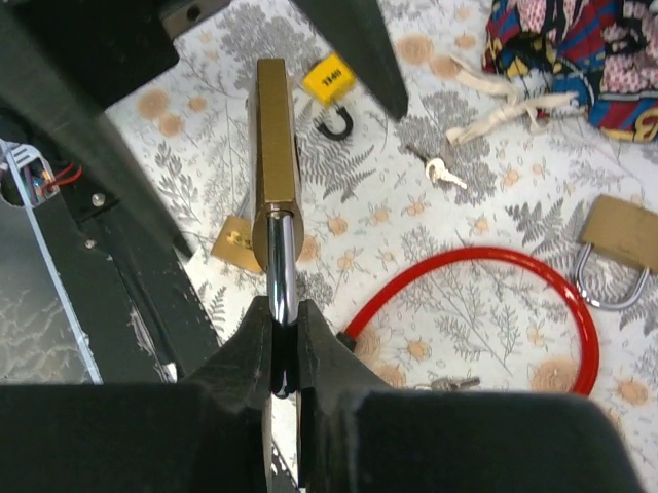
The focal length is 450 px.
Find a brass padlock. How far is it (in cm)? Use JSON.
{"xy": [629, 233], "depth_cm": 38.1}
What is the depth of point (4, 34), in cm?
11.7
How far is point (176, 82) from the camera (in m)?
0.522
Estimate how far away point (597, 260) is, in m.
0.395
